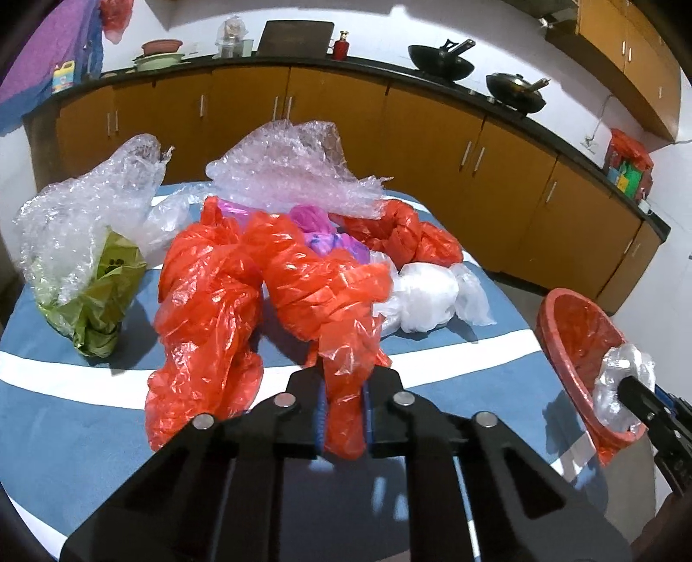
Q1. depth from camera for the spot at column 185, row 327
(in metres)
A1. 0.113 m

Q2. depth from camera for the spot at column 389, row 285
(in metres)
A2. 0.138 m

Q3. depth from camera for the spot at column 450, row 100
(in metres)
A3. 0.752 m

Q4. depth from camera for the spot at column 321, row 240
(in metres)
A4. 0.178 m

